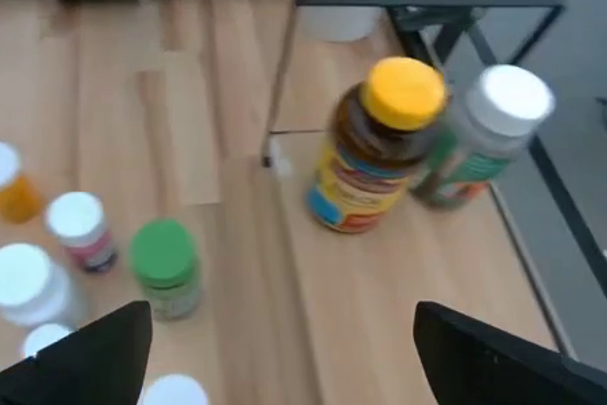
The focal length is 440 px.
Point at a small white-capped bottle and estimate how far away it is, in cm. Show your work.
Location: (77, 221)
Opposite edges: (59, 241), (106, 225)
Span in pixels = √((106 − 59)² + (241 − 225)²) = 50 px
True span ≈ 3.5 cm
Depth = focal length × true span / span in pixels = 440 × 3.5 / 50 = 30.8 cm
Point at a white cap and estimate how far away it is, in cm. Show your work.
Location: (511, 98)
Opposite edges: (478, 78), (540, 122)
Span in pixels = √((540 − 478)² + (122 − 78)²) = 76 px
True span ≈ 5.1 cm
Depth = focal length × true span / span in pixels = 440 × 5.1 / 76 = 29.5 cm
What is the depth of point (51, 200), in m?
0.406
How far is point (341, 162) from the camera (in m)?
0.296
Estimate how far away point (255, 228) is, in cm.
41.4
